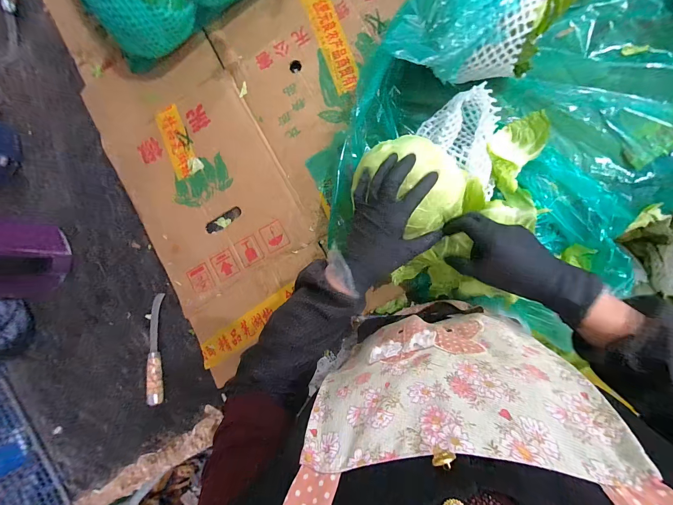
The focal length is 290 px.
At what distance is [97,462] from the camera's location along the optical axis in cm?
58.2

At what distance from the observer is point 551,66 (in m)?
0.471

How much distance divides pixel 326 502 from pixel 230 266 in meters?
0.434

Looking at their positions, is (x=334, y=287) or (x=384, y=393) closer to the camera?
(x=384, y=393)

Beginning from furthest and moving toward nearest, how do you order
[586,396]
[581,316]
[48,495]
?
[48,495]
[581,316]
[586,396]

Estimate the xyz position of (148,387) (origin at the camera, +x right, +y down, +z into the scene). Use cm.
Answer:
(-35.1, 25.2, 54.1)

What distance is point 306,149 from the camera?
53.1cm

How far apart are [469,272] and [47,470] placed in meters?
0.865

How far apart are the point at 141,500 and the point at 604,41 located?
1.232 meters

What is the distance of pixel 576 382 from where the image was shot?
0.216 metres

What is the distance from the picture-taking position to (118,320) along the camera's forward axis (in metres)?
0.593

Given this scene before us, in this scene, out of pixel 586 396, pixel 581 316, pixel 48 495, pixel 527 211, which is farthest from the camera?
pixel 48 495

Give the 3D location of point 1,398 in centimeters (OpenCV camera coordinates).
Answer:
(-67.4, 29.4, 58.3)

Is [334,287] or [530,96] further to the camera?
[530,96]

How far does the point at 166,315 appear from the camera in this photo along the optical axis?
1.899ft

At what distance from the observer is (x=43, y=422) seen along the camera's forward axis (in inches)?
23.49

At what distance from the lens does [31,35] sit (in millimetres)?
633

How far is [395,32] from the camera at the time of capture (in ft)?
1.176

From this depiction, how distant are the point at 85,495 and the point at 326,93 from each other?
894 mm

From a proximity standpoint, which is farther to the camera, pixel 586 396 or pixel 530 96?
pixel 530 96

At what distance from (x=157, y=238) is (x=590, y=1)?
0.831 m

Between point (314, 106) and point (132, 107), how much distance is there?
0.362 meters

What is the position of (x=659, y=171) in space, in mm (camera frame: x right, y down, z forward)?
(494, -123, 445)
